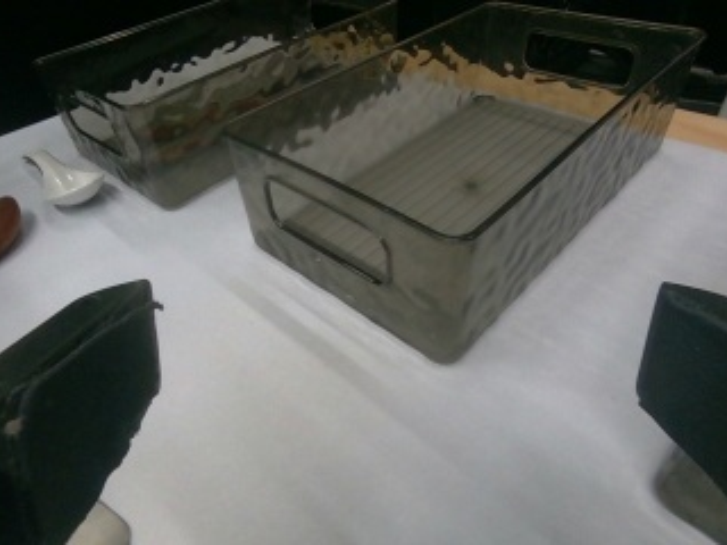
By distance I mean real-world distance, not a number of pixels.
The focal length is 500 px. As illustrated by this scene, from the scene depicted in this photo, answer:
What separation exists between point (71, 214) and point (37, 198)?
0.145 feet

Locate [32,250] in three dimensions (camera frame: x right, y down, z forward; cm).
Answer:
(-21.6, -1.4, 31.4)

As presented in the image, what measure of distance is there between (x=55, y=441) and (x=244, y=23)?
0.506m

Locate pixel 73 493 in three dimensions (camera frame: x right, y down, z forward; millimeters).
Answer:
(-37, 28, 62)

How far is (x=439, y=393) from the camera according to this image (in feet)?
0.718

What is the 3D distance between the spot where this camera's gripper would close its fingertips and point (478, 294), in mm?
107

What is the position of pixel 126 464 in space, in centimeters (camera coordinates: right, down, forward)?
(-9.9, 8.0, 20.2)

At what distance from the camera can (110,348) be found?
6.9cm

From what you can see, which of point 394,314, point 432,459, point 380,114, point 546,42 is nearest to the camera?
point 432,459

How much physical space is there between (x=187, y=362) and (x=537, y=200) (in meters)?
0.179

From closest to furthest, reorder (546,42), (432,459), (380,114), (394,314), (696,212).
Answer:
(432,459) → (394,314) → (696,212) → (380,114) → (546,42)

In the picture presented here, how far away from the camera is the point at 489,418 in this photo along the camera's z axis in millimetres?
208

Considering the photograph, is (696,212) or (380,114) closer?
(696,212)

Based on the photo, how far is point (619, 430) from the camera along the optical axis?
20.2cm

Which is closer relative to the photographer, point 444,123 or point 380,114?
point 380,114

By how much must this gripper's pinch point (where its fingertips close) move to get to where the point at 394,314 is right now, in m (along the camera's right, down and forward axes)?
(0.009, 0.013, 0.117)

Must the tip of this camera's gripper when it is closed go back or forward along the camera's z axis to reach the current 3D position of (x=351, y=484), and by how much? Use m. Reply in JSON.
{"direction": "forward", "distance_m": 0.079}

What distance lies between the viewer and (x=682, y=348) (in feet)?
0.252

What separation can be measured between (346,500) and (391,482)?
19 mm

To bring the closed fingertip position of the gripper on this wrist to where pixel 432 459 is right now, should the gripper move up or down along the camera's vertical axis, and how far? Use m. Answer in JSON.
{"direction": "down", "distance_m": 0.068}

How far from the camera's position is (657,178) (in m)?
0.327

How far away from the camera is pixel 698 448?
76 mm

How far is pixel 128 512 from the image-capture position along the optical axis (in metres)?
0.188

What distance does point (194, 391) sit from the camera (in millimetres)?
227

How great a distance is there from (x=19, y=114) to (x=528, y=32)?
51.2 cm

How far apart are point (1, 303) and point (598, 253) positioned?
0.343 m

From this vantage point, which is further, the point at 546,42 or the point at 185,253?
the point at 546,42
